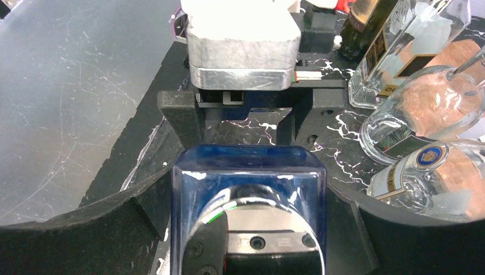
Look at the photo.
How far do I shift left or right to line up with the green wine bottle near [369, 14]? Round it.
8 in right

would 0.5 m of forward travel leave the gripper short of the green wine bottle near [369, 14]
no

